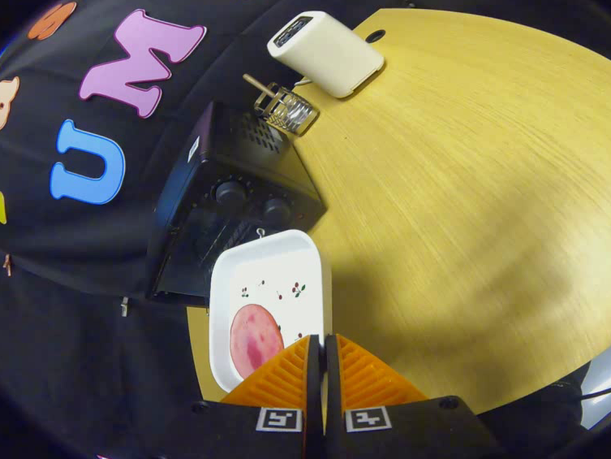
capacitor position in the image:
Not in the image.
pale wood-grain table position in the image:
[490, 211]
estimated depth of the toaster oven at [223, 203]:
29.8 cm.
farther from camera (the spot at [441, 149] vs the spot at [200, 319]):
The spot at [200, 319].
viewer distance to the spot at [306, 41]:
30.4 cm.
